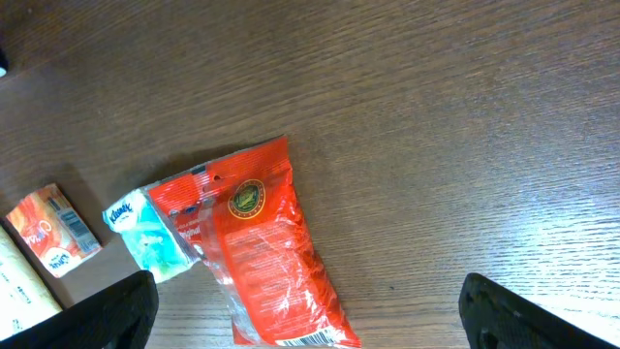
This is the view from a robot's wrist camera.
1. How far ahead, along the approach direction, is the red snack packet seen at <229, 200> from the gripper fingers? [mm]
Close to 118 millimeters.
2. Camera view: the red snack packet seen at <229, 200> left or right of the gripper?
Left!
